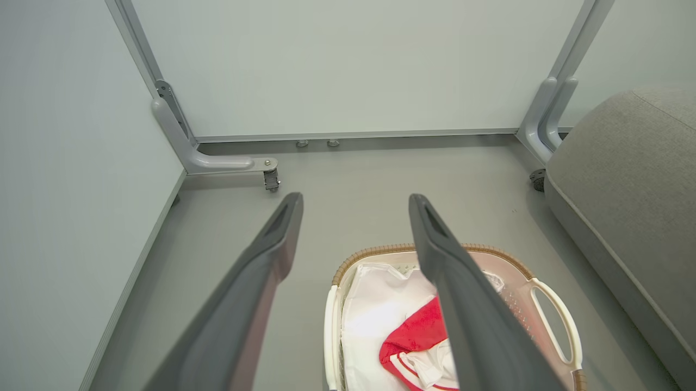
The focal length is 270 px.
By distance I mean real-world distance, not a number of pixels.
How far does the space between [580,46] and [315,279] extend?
843 millimetres

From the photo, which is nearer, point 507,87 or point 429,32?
point 429,32

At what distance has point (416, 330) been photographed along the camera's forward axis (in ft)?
1.25

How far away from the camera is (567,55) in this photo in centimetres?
64.8

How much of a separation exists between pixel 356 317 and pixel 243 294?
15.14 inches

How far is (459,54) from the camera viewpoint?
619mm

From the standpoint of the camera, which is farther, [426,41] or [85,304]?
[426,41]

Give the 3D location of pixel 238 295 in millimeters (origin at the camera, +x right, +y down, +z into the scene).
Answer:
(-27, 27, 65)

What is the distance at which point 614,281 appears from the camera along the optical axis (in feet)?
1.49

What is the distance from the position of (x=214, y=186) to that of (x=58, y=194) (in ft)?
1.26

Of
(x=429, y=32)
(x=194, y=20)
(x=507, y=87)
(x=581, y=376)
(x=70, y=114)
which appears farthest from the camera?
(x=507, y=87)

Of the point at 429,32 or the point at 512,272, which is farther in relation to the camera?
the point at 429,32

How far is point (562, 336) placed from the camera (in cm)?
45.3

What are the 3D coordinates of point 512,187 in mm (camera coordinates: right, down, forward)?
(444, 4, 716)

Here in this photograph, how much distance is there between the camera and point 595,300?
50.2 centimetres

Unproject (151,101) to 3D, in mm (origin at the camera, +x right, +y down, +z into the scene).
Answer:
(-380, -162, 498)

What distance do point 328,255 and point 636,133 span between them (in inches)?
22.87

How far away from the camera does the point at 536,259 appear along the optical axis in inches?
22.15

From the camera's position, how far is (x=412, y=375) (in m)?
0.34

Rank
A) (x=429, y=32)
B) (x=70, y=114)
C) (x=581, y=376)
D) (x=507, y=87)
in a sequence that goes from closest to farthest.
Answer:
1. (x=581, y=376)
2. (x=70, y=114)
3. (x=429, y=32)
4. (x=507, y=87)

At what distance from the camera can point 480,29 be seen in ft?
1.91

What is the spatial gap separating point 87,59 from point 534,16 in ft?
2.74

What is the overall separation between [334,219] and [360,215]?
0.06 metres
